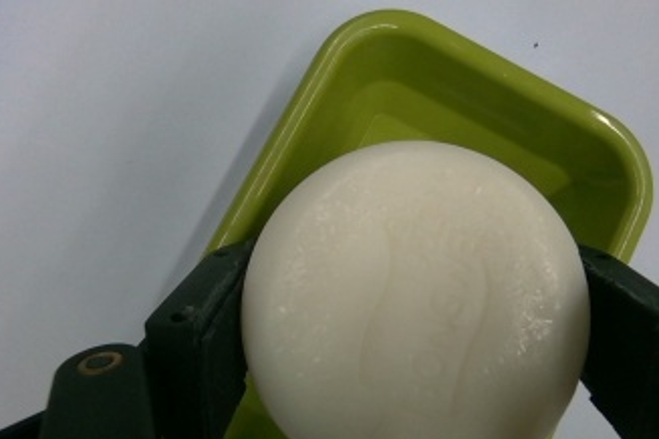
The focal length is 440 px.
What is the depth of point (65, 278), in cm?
13.2
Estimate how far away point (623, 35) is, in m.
0.156
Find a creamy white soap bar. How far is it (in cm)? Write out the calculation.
Location: (416, 301)
Edge pixels: (242, 312), (587, 312)
Apparent size = 587 - 242 = 345 px
True size ≈ 6.0 cm
Depth = focal length · true size / apparent size = 440 · 6.0 / 345 = 7.7 cm
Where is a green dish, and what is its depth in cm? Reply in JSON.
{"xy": [404, 83], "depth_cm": 12.7}
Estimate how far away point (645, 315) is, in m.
0.069
